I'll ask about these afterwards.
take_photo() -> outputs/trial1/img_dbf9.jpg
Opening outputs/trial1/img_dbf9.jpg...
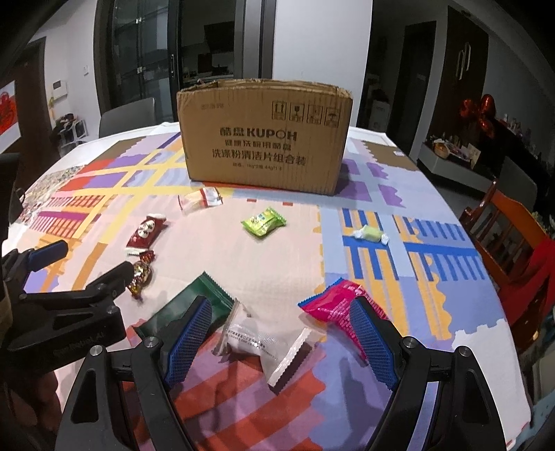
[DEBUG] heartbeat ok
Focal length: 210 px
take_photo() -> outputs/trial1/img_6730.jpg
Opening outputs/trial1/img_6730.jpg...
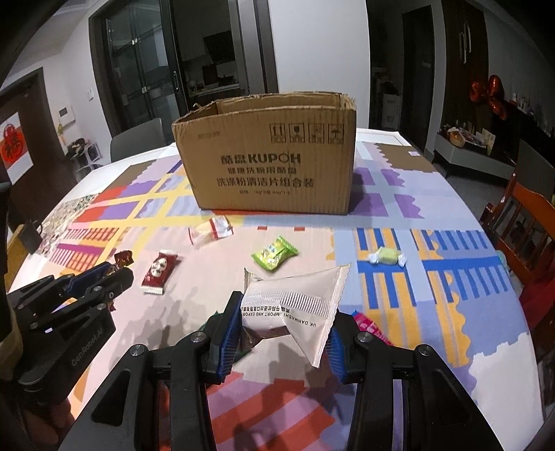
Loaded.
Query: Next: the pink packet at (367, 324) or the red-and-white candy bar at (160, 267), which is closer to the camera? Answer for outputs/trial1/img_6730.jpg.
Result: The pink packet
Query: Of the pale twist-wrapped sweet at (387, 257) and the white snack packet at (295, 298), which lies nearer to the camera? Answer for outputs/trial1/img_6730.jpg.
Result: The white snack packet
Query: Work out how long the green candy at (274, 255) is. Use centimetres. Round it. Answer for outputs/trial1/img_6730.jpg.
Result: Approx. 4 centimeters
